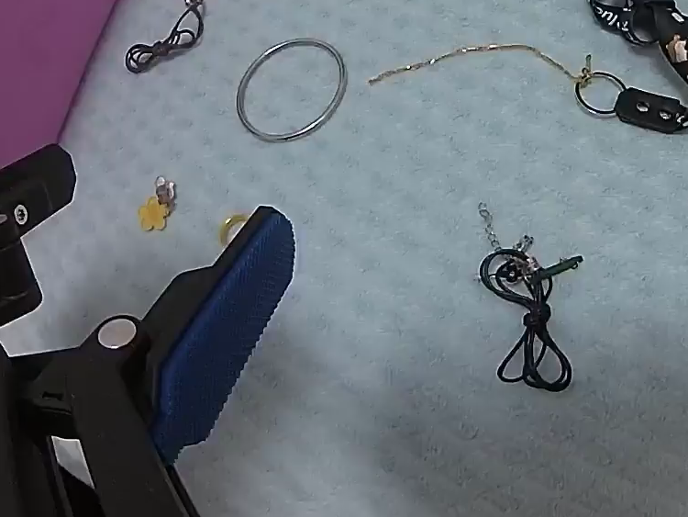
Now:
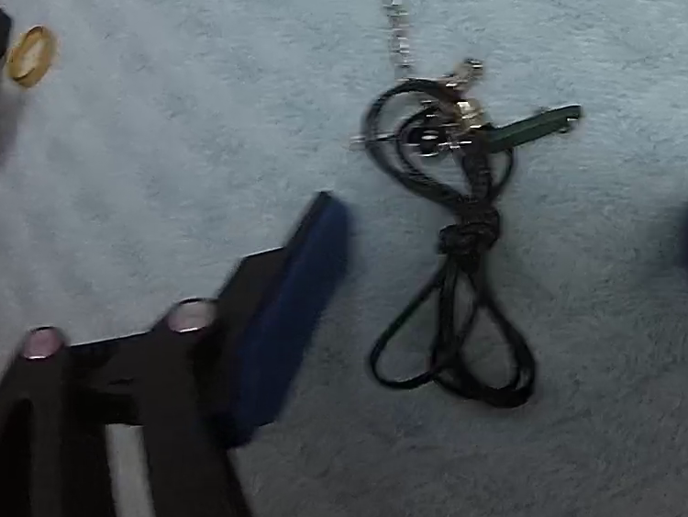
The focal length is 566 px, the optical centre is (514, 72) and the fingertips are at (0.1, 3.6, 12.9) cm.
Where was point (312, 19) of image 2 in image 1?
[441, 217]
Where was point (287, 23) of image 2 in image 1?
[427, 219]
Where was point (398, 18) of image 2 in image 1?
[487, 216]
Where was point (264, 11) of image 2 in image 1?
[412, 213]
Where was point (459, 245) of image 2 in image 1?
[533, 321]
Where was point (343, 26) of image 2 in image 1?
[459, 221]
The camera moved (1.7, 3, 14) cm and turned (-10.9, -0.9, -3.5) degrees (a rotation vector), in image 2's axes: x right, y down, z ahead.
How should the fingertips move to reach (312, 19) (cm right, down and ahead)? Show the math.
In image 1: (441, 217)
Lens distortion: small
Without the rotation = (441, 217) rotated by (10.9, 0.9, 3.5) degrees = (447, 102)
Parallax in x = 447 − 312 = 135 px
Pixels from centre = 447 − 514 = -67 px
Depth = (focal length × move right − pixels from centre × move ahead) / parallax = (566 × 1.7 − (-67) × 14) / 135 = (962.2 − (-938)) / 135 = 1900.2 / 135 = 14.1 cm
Right of the camera ≈ -5.3 cm
Down from the camera ≈ -1.4 cm
Offset = (right, down, depth) − fingertips = (-5.3, -1.4, 14.1) − (0.1, 3.6, 12.9) = (-5.4, -5.0, 1.2) cm
Between the fingers? no
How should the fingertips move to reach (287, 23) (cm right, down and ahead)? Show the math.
In image 1: (427, 219)
Lens distortion: large, but it has little effect on this depth
Without the rotation = (427, 219) rotated by (10.9, 0.9, 3.5) degrees = (433, 103)
Parallax in x = 433 − 287 = 146 px
Pixels from centre = 433 − 514 = -81 px
Depth = (focal length × move right − pixels from centre × move ahead) / parallax = (566 × 1.7 − (-81) × 14) / 146 = (962.2 − (-1134)) / 146 = 2096.2 / 146 = 14.4 cm
Right of the camera ≈ -6.1 cm
Down from the camera ≈ -1.3 cm
Offset = (right, down, depth) − fingertips = (-6.1, -1.3, 14.4) − (0.1, 3.6, 12.9) = (-6.2, -4.9, 1.5) cm
Between the fingers? no
